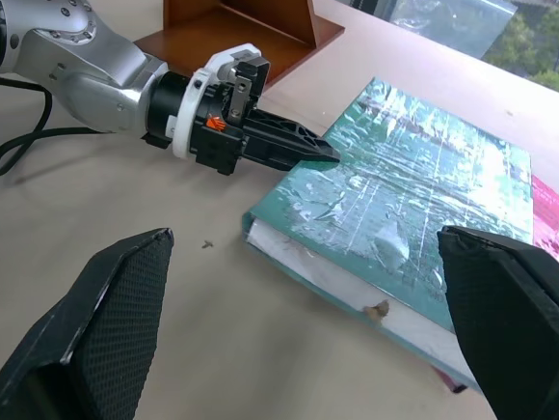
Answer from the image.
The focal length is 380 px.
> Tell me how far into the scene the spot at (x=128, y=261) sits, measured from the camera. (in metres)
Roughly 0.075 m.
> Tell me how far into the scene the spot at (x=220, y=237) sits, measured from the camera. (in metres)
Roughly 0.277 m.
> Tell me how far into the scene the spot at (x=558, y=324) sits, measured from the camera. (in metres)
Roughly 0.061 m.
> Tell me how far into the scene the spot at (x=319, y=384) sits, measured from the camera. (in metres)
Roughly 0.223 m.
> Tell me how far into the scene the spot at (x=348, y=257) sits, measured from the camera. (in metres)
Roughly 0.222 m.
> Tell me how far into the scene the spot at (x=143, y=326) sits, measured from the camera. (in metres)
Roughly 0.079 m.
